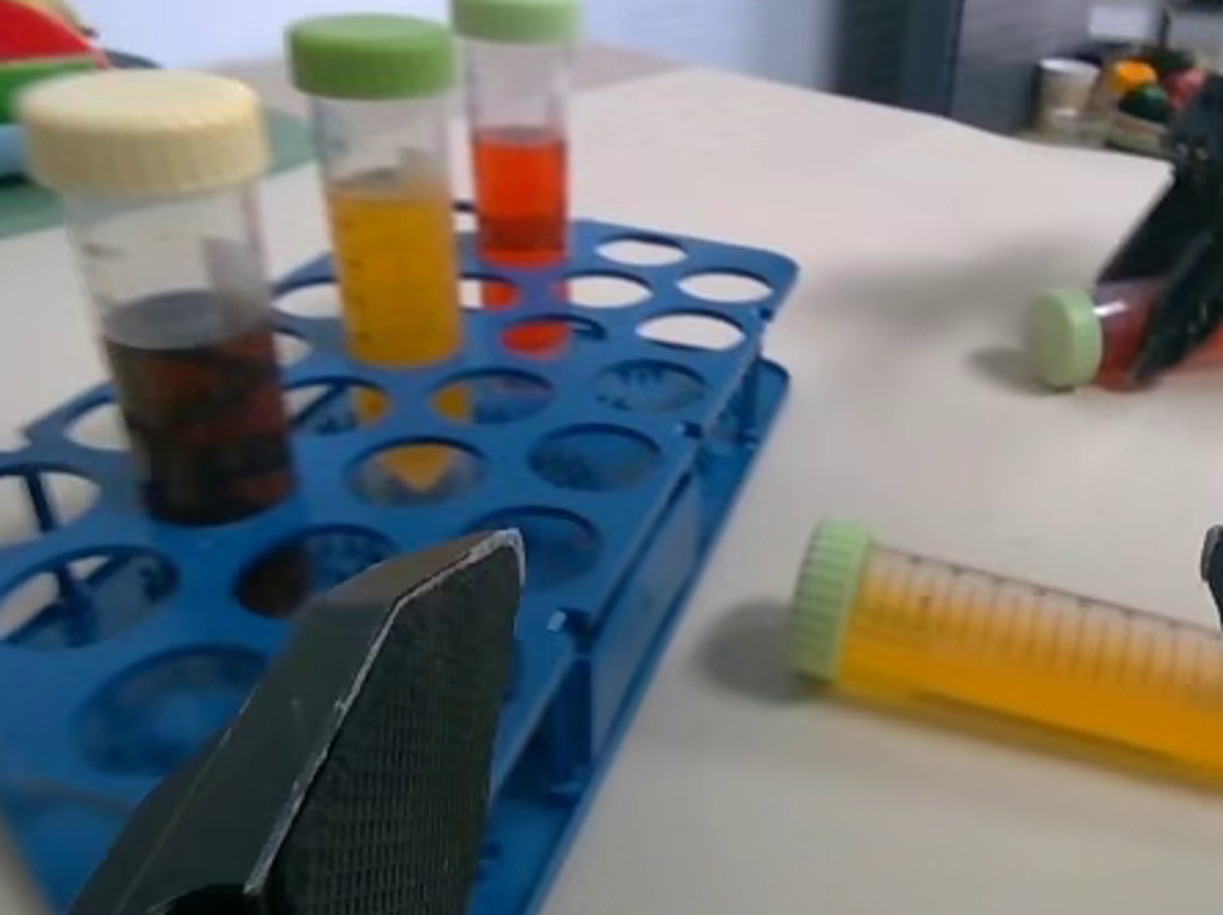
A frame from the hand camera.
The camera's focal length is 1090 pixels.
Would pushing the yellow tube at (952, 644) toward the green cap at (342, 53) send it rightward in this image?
No.
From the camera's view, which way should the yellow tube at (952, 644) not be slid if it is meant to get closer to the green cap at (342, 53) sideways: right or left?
Right.
